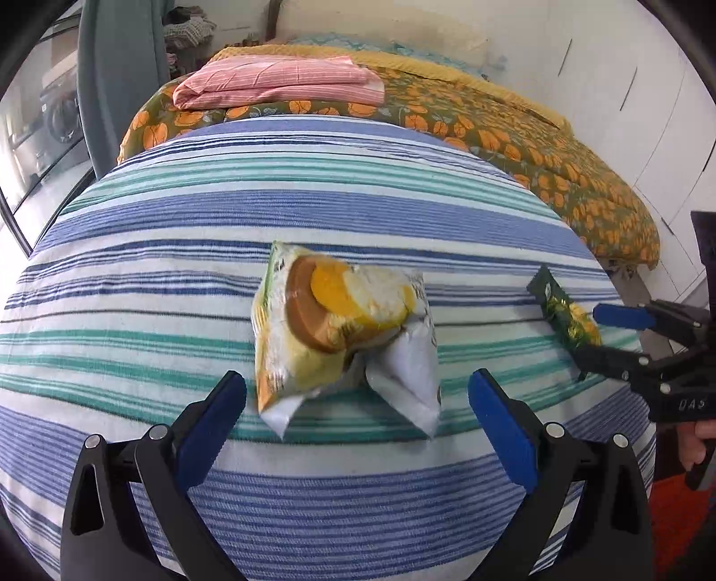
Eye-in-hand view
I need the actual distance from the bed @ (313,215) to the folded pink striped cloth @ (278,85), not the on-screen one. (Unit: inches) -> It's about 12.3 inches.
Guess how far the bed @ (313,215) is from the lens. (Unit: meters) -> Maybe 0.192 meters.
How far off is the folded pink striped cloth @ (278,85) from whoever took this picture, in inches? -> About 12.5 inches from the camera.
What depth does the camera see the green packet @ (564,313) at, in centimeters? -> It's 15.6 centimeters away.
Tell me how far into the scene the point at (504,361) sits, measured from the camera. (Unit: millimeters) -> That's 146 millimeters.
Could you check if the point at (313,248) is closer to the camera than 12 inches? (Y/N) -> Y
